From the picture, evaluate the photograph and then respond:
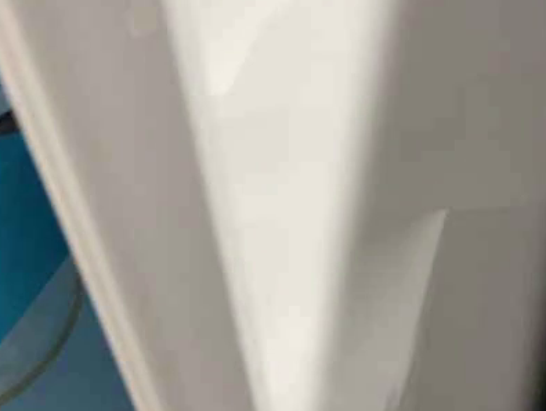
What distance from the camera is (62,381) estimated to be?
21.4 cm

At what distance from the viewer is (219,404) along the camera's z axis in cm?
7.4

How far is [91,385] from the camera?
0.211 m

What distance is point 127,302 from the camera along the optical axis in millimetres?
64
